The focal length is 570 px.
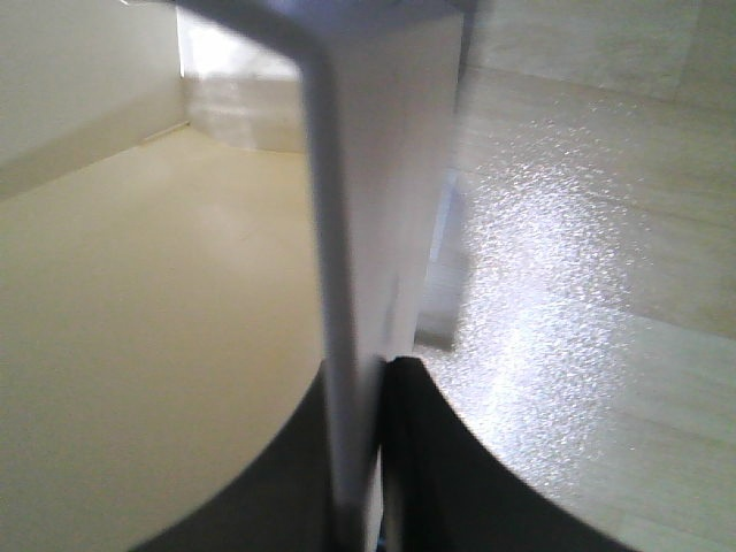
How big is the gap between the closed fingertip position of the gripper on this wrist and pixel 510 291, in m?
0.535

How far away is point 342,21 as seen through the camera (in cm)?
6.9

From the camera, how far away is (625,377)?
2.056 feet

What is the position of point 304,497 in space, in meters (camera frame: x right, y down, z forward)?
(-0.008, 0.029, 0.069)

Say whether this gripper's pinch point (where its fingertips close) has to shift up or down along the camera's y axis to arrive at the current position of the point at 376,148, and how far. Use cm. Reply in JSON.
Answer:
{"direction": "up", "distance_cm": 4.6}

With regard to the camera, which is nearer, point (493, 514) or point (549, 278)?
point (493, 514)

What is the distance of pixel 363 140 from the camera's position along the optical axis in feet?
0.238

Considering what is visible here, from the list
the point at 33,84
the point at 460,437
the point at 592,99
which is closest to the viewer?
the point at 460,437

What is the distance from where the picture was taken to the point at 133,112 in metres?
0.467

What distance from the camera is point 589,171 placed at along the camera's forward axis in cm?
59.2

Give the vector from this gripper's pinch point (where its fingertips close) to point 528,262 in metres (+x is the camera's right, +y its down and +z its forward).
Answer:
(0.173, -0.024, 0.501)

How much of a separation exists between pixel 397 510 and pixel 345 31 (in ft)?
0.213

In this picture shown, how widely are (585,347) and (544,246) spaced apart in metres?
0.123

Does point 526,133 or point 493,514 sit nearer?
point 493,514

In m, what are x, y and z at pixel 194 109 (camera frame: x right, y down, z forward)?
(-0.165, -0.140, 0.541)

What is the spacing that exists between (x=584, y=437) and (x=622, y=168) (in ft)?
0.987

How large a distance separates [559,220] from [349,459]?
1.852 feet

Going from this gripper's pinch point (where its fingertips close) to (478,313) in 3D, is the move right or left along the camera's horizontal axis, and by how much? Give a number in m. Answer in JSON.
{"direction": "right", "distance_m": 0.124}

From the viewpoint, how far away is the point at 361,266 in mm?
76

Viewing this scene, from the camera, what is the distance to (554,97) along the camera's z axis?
585mm

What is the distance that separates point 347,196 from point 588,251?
592 millimetres

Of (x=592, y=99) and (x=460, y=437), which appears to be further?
(x=592, y=99)

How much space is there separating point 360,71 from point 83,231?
33.4 cm

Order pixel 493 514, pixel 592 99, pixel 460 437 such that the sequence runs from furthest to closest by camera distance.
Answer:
pixel 592 99 > pixel 460 437 > pixel 493 514

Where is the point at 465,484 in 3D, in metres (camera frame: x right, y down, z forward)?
(0.012, 0.029, 0.072)

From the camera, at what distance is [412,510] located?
6.6cm

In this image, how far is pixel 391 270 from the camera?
4.61 inches
